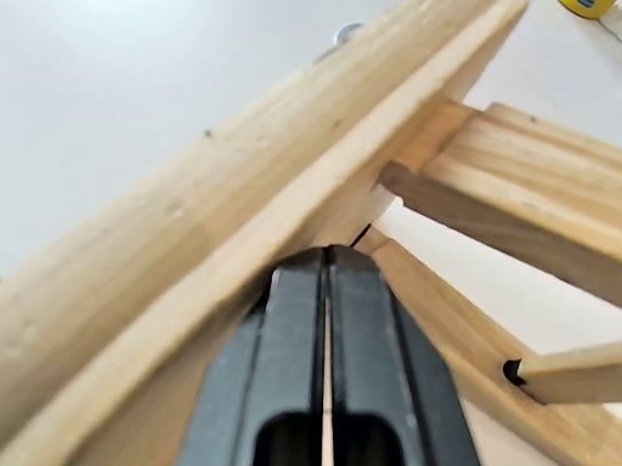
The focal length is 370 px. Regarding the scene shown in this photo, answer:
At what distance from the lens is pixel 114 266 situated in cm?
7.3

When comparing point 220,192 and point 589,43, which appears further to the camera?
point 589,43

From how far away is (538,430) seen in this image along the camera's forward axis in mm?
184

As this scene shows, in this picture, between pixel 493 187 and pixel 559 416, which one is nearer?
pixel 493 187

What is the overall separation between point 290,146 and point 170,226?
3.4 cm

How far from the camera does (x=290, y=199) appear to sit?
0.084m

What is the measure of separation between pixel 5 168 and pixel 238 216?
179mm

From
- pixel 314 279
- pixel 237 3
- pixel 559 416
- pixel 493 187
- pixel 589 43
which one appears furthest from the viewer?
pixel 589 43

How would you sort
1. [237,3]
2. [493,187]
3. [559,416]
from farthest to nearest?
[237,3]
[559,416]
[493,187]

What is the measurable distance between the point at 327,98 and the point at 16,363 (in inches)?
3.39

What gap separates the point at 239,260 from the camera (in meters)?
0.077

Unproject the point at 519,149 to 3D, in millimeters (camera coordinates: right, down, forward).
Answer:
(63, -25, 111)

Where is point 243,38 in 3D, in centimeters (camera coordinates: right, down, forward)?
(-4.6, -13.4, 26.0)

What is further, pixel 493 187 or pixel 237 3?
pixel 237 3

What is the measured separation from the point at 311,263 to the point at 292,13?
0.260 meters

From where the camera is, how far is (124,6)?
245 millimetres

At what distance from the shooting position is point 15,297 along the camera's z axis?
6.9 cm

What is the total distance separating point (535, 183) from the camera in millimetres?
103

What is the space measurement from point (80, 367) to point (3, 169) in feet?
0.579

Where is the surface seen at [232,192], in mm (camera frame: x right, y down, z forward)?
(-17, -9, 82)

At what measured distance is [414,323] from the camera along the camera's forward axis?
66 millimetres

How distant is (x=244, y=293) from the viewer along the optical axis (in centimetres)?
7.9

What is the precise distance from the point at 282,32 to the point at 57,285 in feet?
0.835
